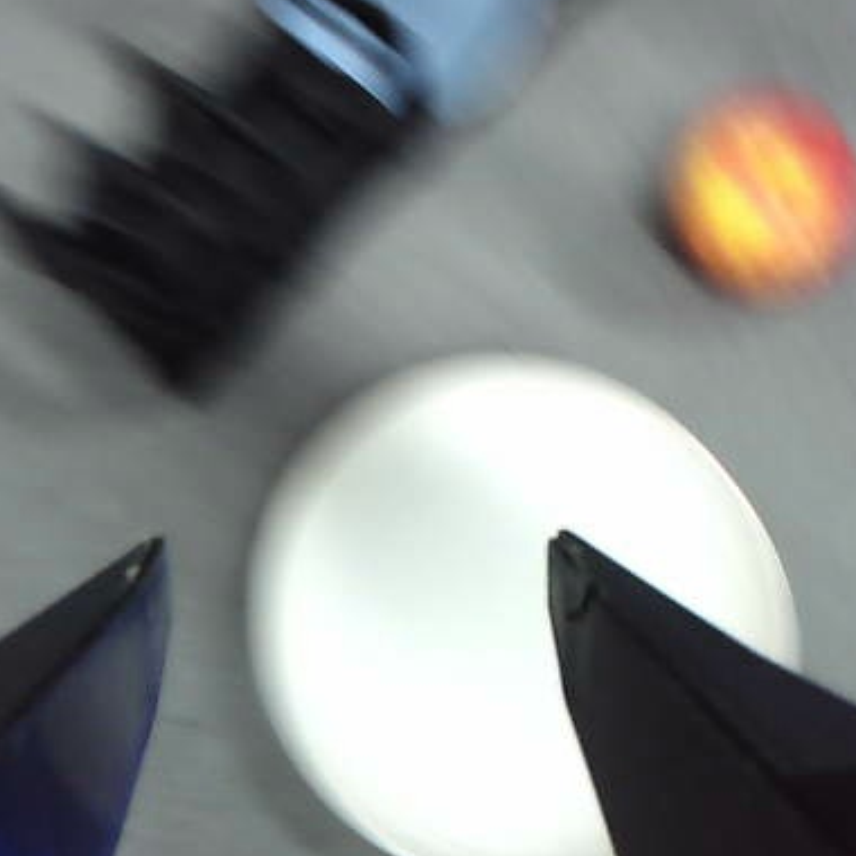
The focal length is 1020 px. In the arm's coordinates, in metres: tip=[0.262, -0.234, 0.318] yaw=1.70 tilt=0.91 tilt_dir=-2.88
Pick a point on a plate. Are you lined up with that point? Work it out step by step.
Plate: pixel (523, 609)
Where the gripper would land if it went straight down: (490, 837)
Error right in the picture ≈ 0.020 m
Error up in the picture ≈ 0.084 m
Picture right, in the arm's axes = (cos(yaw), sin(yaw)) = (cos(1.70), sin(1.70)) = (-0.129, 0.992)
Picture up, in the arm's axes = (-sin(yaw), cos(yaw)) = (-0.992, -0.129)
Move = error right * picture right + error up * picture up = 0.020 * (-0.129, 0.992) + 0.084 * (-0.992, -0.129) = (-0.086, 0.009) m
Goal = tip + move = (0.262, -0.234) + (-0.086, 0.009) = (0.176, -0.225) m
Length of the move = sqrt((-0.086)^2 + 0.009^2) = 0.086 m
Lined up (within 0.02 m)? 0.086 >= 0.02, so no
